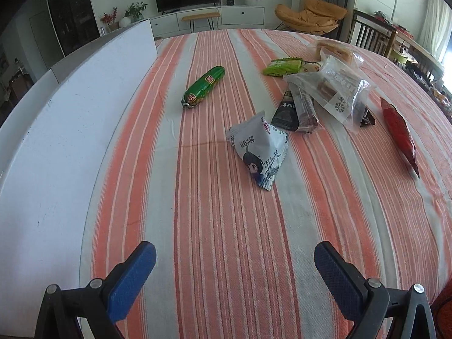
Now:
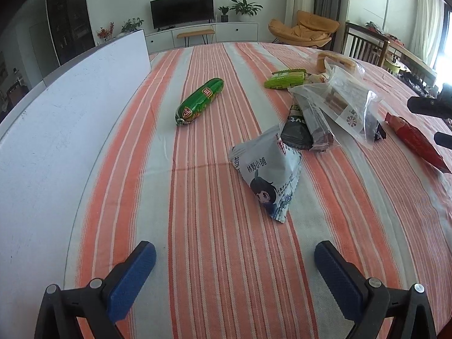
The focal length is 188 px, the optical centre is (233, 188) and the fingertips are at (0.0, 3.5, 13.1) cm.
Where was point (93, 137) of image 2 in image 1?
[108, 118]
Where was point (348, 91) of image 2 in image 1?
[339, 80]
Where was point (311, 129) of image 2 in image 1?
[299, 113]
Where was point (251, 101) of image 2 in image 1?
[249, 87]
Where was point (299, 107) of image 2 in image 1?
[291, 93]
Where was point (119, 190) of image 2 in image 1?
[133, 163]
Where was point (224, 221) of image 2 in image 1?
[221, 188]
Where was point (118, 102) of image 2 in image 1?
[128, 87]
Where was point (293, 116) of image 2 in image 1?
[286, 102]
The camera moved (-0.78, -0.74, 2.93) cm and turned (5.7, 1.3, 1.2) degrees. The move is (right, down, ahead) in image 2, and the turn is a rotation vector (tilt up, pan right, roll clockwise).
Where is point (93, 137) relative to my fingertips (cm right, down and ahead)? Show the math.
In image 1: (108, 118)
Lens distortion: too large to triangulate
Depth by eye ≈ 15.2 cm
Right of the camera ≈ -14.9 cm
Down from the camera ≈ -5.5 cm
From the fingertips = (right, down, depth) - fingertips = (-14.9, -5.5, 15.2) - (0.0, 3.5, 13.1) = (-14.9, -9.0, 2.1) cm
If I closed now, would that point be between the fingertips? no
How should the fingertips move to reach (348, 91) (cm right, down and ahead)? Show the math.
In image 1: (339, 80)
Lens distortion: too large to triangulate
Depth by eye ≈ 17.2 cm
Right of the camera ≈ 13.8 cm
Down from the camera ≈ -11.7 cm
From the fingertips = (right, down, depth) - fingertips = (13.8, -11.7, 17.2) - (0.0, 3.5, 13.1) = (13.8, -15.2, 4.1) cm
If I closed now, would that point be between the fingertips? no
